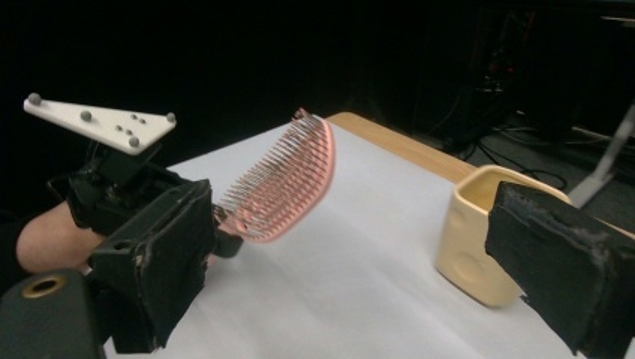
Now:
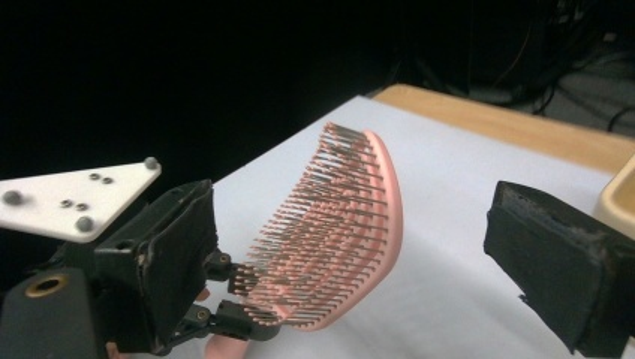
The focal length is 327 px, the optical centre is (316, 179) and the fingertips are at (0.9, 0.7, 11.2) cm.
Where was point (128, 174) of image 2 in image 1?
[154, 121]
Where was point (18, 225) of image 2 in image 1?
[92, 134]
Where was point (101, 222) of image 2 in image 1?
[142, 145]
